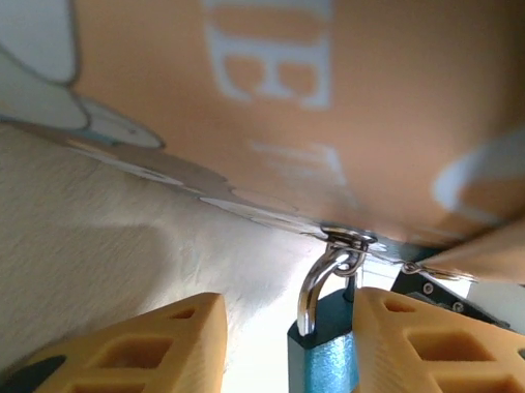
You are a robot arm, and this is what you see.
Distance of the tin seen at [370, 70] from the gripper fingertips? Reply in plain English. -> My estimate: 75mm.
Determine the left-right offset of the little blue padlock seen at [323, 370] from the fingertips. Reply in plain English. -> Estimate: 9mm right.
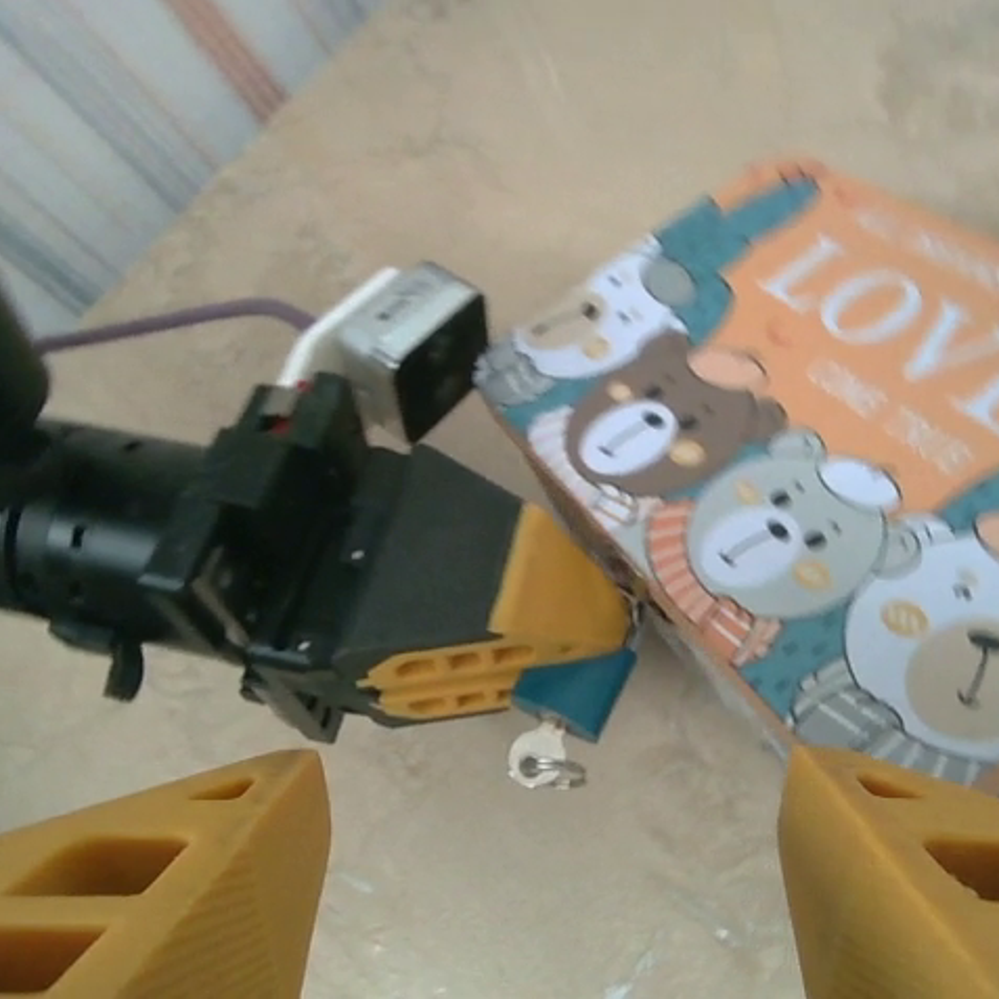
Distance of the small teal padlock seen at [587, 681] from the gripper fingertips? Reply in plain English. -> My estimate: 112mm.
